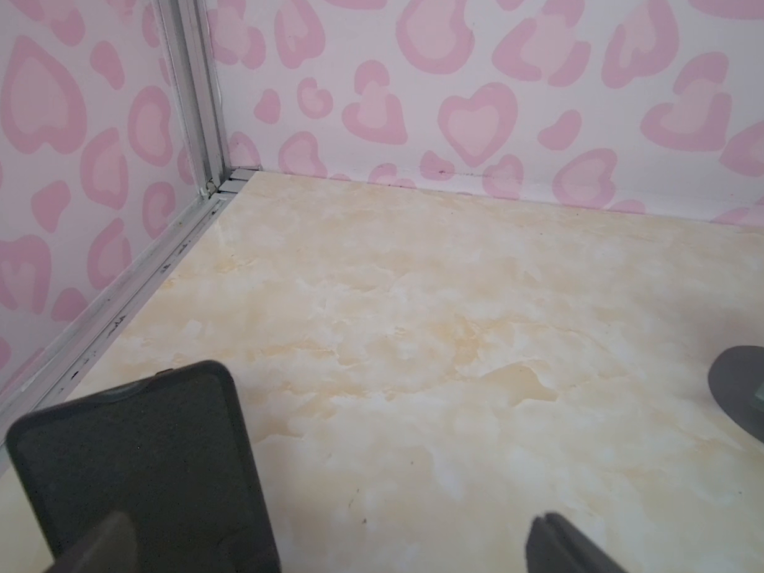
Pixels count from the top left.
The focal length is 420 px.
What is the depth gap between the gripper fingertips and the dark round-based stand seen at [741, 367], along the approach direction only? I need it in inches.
Approximately 5.9 inches.
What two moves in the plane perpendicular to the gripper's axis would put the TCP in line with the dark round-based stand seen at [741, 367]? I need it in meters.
It's 0.258 meters to the right and 0.063 meters down.
